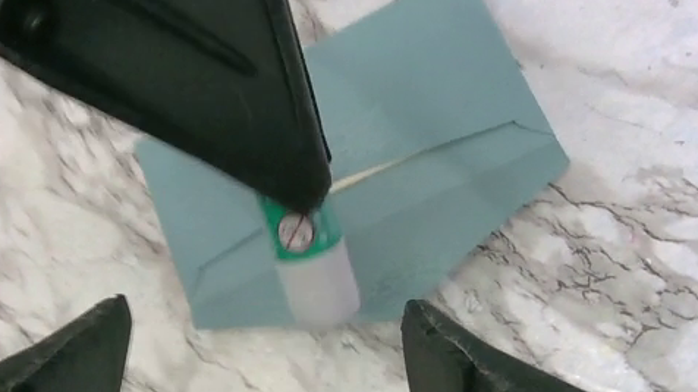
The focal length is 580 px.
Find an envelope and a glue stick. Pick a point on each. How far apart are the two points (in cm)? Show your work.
Envelope: at (424, 94), depth ≈ 31.6 cm
Glue stick: at (313, 265), depth ≈ 15.1 cm
Offset across the image ≈ 11.0 cm
Depth offset = 31.6 - 15.1 = 16.5 cm
Distance = sqrt(offset across the image^2 + depth offset^2) = sqrt(11.0^2 + 16.5^2) = 19.8 cm
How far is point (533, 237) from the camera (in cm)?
29.1
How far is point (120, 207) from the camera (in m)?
0.36
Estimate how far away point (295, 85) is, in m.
0.13
